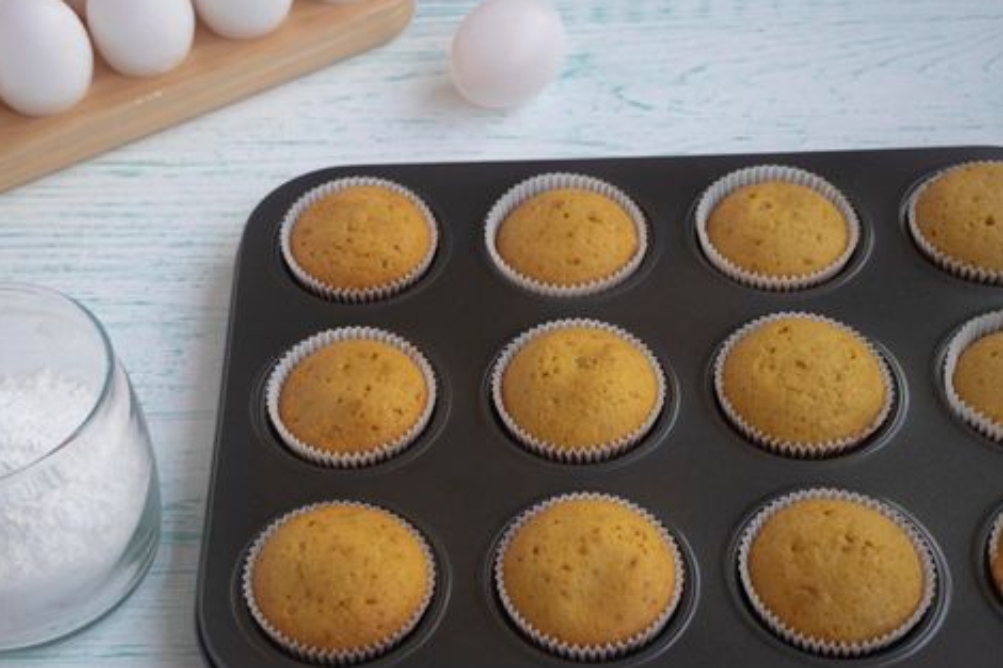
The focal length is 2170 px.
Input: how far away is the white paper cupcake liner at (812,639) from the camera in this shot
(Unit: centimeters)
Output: Roughly 75.7 centimeters
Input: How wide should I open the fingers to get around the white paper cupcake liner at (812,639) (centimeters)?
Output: Roughly 7.0 centimeters
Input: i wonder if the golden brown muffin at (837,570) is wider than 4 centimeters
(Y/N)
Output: Y
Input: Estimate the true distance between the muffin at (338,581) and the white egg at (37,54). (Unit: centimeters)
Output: Roughly 30.1 centimeters
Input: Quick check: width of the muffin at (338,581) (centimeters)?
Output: Roughly 6.8 centimeters
